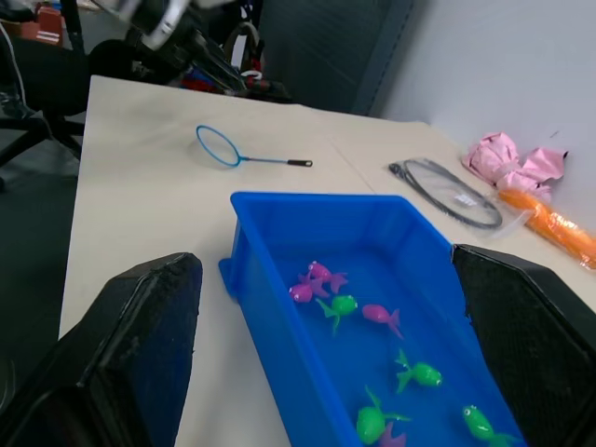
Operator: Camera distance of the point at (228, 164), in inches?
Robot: The camera is 19.6 inches from the point at (228, 164).
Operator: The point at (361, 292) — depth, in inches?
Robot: Looks like 13.6 inches.
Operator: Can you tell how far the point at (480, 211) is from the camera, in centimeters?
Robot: About 62.8 centimeters from the camera.
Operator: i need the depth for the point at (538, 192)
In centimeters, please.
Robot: Roughly 71.3 centimeters from the viewpoint.
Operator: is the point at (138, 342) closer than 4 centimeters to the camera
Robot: no
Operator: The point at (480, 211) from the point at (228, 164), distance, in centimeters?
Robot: Estimated: 43.6 centimeters.
